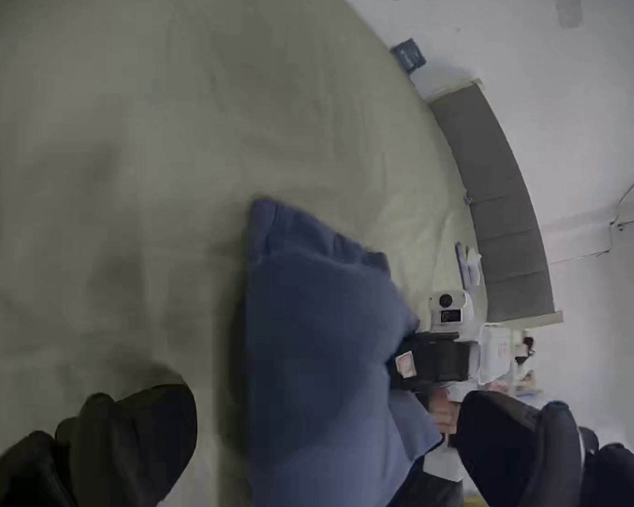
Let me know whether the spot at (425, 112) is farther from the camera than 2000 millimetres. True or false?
False
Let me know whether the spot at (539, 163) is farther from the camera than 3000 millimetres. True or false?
False
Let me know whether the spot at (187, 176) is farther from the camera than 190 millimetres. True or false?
False
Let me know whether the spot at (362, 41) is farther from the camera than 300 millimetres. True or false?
True
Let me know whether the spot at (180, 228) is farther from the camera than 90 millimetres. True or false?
True
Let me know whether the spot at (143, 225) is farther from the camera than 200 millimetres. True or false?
False
